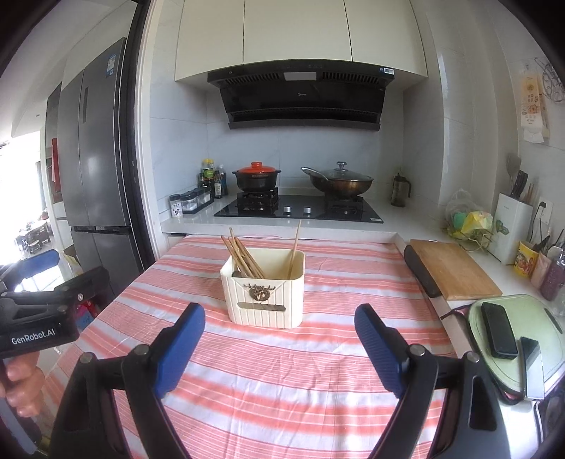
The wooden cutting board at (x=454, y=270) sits forty-five centimetres from the camera.
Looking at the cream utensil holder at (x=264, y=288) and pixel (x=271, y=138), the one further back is pixel (x=271, y=138).
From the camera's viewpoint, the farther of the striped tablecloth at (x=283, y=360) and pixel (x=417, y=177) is pixel (x=417, y=177).
